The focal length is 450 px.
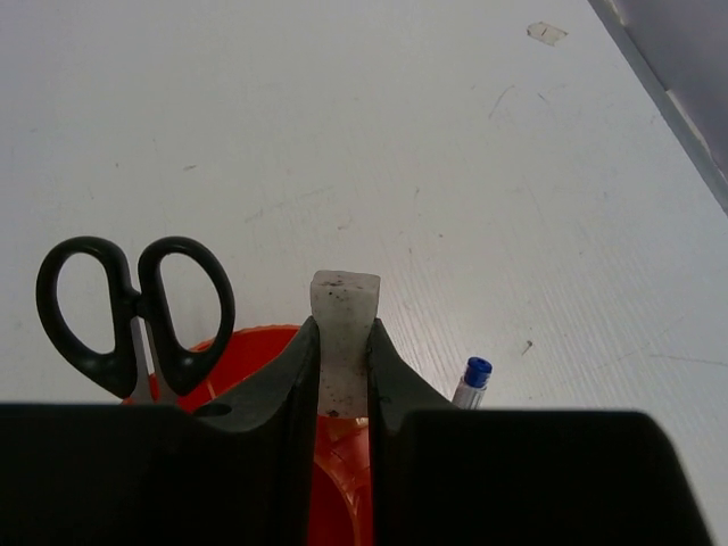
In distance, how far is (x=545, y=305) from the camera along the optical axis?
0.919 ft

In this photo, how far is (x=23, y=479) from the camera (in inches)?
1.21

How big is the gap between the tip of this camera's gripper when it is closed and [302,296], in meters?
0.137

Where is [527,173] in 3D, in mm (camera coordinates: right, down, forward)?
(116, -76, 315)

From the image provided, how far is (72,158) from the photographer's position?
321mm

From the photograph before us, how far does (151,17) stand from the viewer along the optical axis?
1.220 feet

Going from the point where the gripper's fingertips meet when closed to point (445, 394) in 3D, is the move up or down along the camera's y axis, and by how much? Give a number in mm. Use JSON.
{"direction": "down", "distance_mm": 50}

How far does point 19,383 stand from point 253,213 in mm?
174

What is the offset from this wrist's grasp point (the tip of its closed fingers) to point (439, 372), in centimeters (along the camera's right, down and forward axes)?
(5.1, 3.9, 11.6)

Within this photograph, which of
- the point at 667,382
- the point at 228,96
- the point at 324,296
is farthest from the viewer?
the point at 228,96

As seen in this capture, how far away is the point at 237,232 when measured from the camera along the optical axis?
11.76 inches

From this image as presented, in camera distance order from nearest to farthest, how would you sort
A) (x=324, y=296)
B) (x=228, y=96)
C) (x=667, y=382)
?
1. (x=324, y=296)
2. (x=667, y=382)
3. (x=228, y=96)

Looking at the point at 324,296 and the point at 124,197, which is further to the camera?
the point at 124,197

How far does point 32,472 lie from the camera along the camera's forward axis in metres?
0.031

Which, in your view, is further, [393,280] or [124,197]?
[124,197]

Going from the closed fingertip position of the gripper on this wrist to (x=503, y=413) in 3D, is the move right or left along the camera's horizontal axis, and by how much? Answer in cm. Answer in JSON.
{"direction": "right", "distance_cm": 1.7}

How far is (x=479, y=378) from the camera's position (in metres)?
0.145

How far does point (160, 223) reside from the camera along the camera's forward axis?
302 millimetres

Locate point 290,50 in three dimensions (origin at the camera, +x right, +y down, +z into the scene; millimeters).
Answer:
(-60, -185, 358)

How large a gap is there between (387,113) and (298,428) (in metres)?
0.297

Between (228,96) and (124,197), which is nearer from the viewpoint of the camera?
(124,197)

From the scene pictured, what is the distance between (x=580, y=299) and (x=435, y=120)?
0.540ft

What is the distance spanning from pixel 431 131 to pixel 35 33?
0.338 metres

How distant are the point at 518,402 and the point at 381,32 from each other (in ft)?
0.999

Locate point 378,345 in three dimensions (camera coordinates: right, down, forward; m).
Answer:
(0.004, 0.017, 0.119)

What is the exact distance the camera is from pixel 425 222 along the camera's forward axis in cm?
30.1

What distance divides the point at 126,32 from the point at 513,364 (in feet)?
1.305
